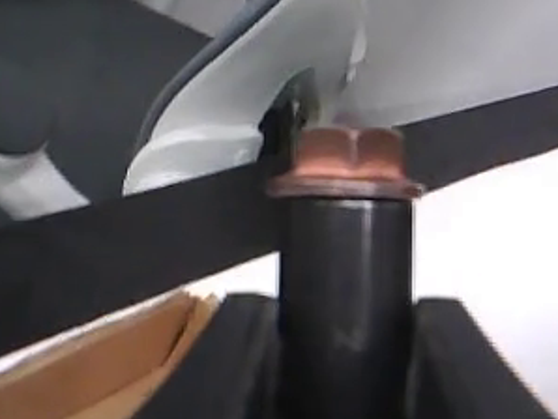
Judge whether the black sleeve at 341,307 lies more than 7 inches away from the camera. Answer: no
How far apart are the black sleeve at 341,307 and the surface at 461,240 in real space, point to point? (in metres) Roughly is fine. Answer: 0.38 metres
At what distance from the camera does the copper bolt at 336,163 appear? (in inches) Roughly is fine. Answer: 5 inches
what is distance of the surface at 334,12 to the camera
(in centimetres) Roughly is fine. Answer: 59 centimetres
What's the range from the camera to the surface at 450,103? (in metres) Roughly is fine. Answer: 0.93 metres
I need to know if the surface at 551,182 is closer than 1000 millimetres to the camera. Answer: yes
